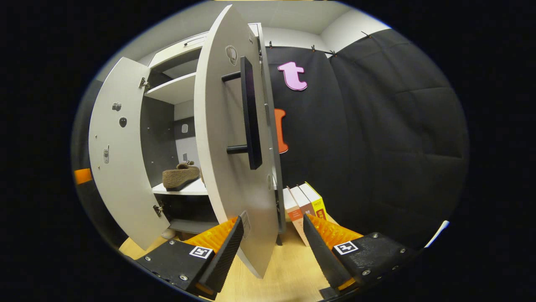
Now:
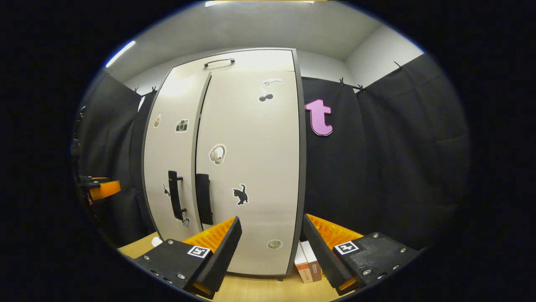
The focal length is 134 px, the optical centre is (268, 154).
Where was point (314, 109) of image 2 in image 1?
[287, 69]
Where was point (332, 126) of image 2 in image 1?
[306, 82]
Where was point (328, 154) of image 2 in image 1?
[305, 107]
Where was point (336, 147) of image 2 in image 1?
[312, 99]
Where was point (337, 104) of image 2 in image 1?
[310, 65]
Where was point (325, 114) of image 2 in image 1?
[299, 73]
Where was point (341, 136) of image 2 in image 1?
[317, 91]
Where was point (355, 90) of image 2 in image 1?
[327, 55]
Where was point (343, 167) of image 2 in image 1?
[322, 118]
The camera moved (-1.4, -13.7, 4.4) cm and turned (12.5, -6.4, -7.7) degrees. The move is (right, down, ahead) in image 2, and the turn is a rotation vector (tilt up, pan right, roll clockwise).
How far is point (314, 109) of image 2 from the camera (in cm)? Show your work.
Same point in image 1: (287, 69)
Lens distortion: too large to triangulate
Estimated depth ≈ 91.3 cm
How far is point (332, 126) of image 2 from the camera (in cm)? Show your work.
Same point in image 1: (306, 82)
Lens distortion: too large to triangulate
Estimated depth ≈ 89.1 cm
